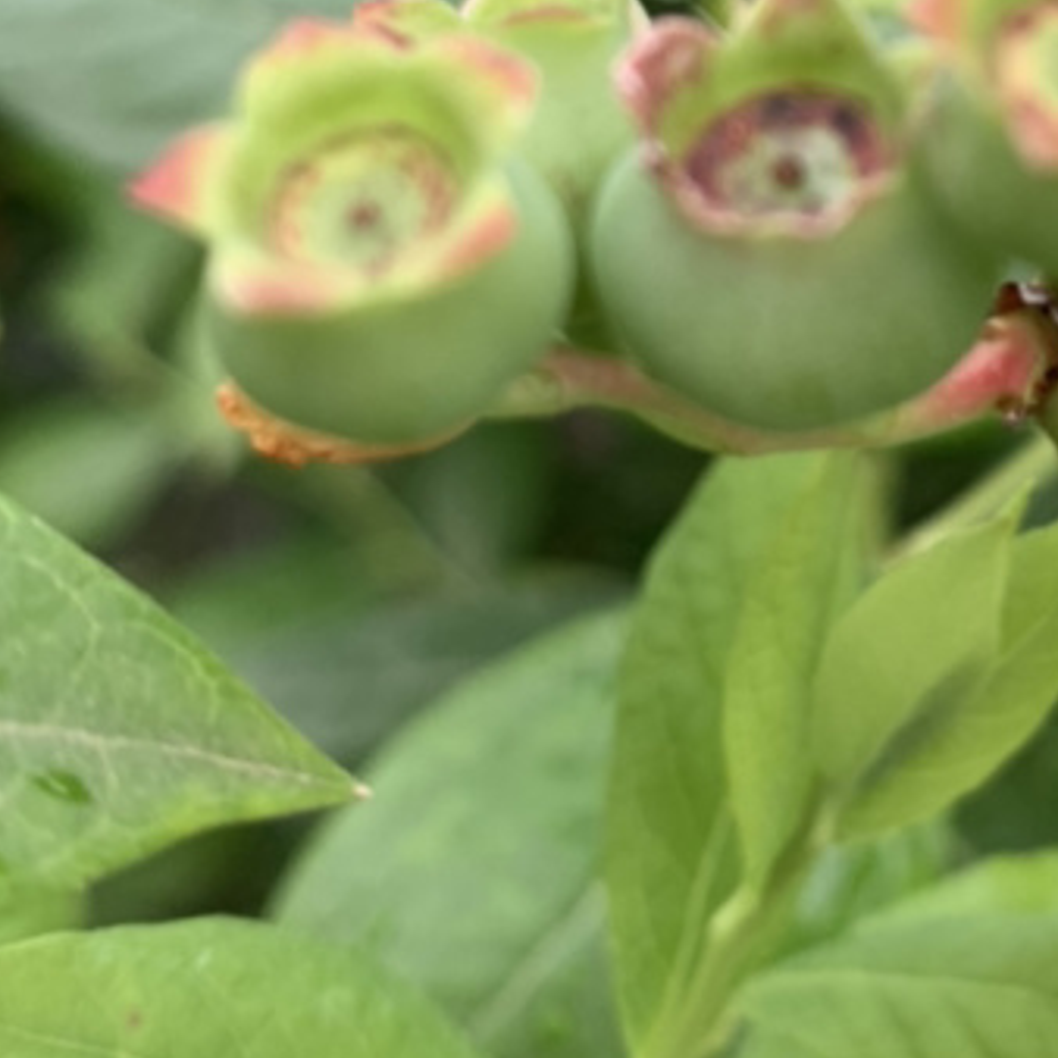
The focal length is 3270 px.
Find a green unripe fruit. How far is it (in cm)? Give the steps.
Location: (780, 220)
Opposite edges: (734, 26), (831, 427)
Apparent size = √((831 − 734)² + (427 − 26)²) = 413 px
Physical size ≈ 1.0 cm
Distance from the camera = focal length × physical size ÷ apparent size = 3270 × 1.0 ÷ 413 = 7.9 cm
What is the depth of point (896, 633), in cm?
9.8
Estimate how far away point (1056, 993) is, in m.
0.099
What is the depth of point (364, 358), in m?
0.078
